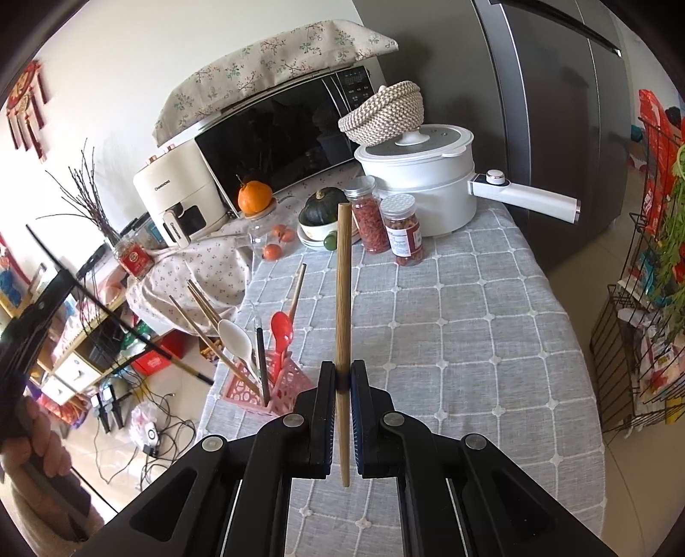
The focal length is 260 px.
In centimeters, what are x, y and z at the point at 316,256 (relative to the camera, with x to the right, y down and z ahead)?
(-6.2, -10.0, 57.1)

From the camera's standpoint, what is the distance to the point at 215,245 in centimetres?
65.6

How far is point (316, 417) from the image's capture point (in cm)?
8.1

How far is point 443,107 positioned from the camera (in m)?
0.53

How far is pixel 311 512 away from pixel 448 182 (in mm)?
520

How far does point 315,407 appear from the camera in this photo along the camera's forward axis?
87 millimetres

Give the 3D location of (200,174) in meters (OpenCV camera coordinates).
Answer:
(-0.400, -0.352, 0.590)

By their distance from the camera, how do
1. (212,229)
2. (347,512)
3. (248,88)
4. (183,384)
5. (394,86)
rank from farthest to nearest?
1. (183,384)
2. (212,229)
3. (248,88)
4. (394,86)
5. (347,512)

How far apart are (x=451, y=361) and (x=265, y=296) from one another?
0.38 metres

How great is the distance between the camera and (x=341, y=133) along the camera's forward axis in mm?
562

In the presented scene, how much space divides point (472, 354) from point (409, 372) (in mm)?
88

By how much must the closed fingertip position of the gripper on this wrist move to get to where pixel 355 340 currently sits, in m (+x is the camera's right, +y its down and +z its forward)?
(0.015, 0.022, 0.265)

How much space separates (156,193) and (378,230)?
60.0 cm

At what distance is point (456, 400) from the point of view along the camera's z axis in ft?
0.92

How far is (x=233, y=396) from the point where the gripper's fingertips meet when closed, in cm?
22.2

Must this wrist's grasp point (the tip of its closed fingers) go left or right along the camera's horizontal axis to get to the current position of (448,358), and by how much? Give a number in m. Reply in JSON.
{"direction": "right", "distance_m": 0.135}

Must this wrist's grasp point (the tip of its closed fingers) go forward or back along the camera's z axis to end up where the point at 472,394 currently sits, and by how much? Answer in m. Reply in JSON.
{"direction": "forward", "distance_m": 0.149}

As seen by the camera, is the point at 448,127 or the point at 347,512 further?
the point at 448,127

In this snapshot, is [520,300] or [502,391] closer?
[502,391]

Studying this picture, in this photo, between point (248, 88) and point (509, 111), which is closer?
point (509, 111)

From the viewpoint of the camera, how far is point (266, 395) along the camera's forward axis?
245mm

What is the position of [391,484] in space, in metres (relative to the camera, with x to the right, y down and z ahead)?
(0.052, 0.203, 0.239)

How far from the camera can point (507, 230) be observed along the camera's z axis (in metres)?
0.43

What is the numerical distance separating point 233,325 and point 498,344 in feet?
1.10

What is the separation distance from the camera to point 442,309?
1.235 ft

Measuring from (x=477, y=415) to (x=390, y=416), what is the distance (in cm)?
24.6

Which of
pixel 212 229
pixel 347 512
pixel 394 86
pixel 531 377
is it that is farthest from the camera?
pixel 212 229
